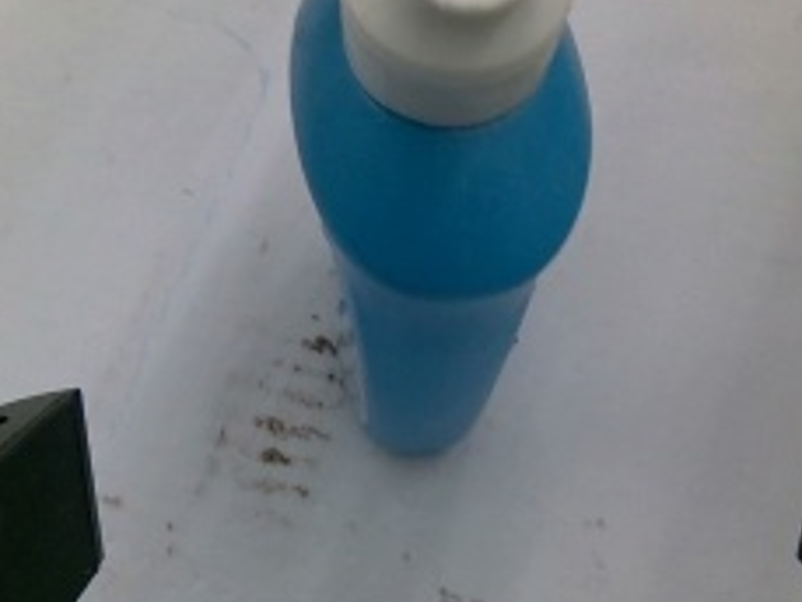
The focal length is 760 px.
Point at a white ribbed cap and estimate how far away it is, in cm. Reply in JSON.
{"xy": [450, 43], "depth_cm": 10.0}
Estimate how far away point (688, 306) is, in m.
0.295
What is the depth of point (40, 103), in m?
0.312
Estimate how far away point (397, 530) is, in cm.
27.4
